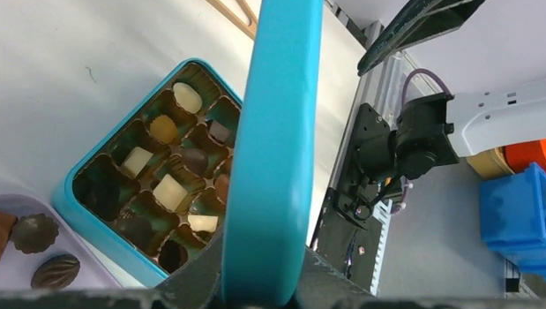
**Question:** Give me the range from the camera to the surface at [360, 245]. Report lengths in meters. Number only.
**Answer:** 0.521

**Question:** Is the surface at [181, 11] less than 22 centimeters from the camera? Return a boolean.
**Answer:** False

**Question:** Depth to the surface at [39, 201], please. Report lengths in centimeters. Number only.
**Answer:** 28.4

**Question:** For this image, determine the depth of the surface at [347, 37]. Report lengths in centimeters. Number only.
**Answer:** 65.1

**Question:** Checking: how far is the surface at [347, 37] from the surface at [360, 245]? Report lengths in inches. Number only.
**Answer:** 13.7

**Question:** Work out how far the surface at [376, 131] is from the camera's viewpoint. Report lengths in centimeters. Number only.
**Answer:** 61.0

